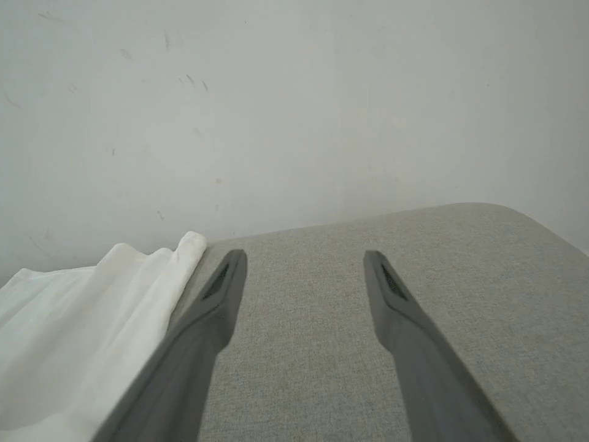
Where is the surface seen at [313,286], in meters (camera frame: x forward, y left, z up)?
(0.309, -0.019, -0.067)

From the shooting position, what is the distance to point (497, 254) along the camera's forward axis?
316 mm

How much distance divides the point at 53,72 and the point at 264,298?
458 mm

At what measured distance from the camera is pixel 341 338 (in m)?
0.249

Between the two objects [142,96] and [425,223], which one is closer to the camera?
[425,223]

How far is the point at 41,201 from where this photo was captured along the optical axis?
1.807 feet

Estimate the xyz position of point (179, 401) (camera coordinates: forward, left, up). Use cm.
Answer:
(6.2, 2.4, -3.7)

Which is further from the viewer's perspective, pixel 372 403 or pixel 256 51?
pixel 256 51

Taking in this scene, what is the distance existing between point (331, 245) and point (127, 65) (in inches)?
15.35

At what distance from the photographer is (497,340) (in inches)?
8.85

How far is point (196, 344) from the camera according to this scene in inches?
2.89

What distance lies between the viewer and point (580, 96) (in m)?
0.463

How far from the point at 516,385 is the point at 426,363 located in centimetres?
19.3

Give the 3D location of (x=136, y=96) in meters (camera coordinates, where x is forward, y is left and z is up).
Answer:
(0.461, 0.239, 0.189)

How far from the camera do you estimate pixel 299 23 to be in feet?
1.358

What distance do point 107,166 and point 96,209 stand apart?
0.310 feet

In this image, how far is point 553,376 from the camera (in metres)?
0.194

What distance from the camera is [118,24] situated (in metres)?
0.411

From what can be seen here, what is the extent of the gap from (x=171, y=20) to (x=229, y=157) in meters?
0.205

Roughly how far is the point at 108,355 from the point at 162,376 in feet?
0.858

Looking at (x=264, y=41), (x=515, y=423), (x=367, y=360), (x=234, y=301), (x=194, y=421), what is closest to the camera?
(x=194, y=421)

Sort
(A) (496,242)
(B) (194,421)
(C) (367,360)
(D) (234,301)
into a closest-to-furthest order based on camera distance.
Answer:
(B) (194,421), (D) (234,301), (C) (367,360), (A) (496,242)

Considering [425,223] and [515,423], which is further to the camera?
[425,223]
